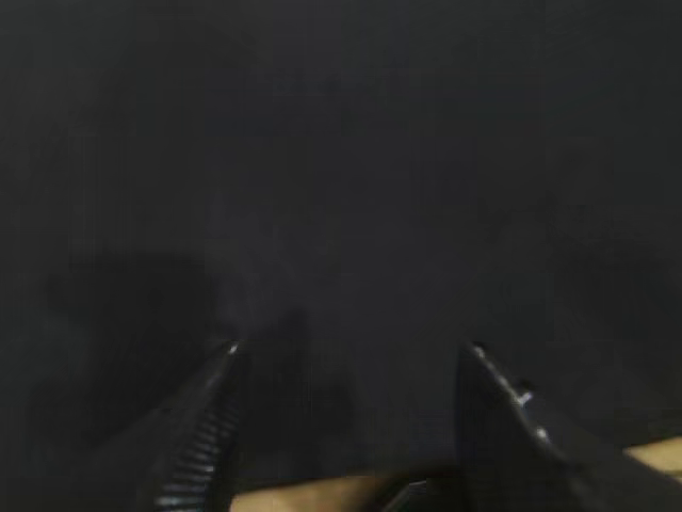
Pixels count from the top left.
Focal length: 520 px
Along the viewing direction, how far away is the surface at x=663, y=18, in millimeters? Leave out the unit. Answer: 362
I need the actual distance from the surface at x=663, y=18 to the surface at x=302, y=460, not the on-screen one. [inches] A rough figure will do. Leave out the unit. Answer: 14
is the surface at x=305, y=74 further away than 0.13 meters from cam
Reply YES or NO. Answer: YES
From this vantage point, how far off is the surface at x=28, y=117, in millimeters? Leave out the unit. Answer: 303
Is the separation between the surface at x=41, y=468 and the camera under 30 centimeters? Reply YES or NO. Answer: YES
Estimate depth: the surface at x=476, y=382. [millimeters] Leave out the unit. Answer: 101
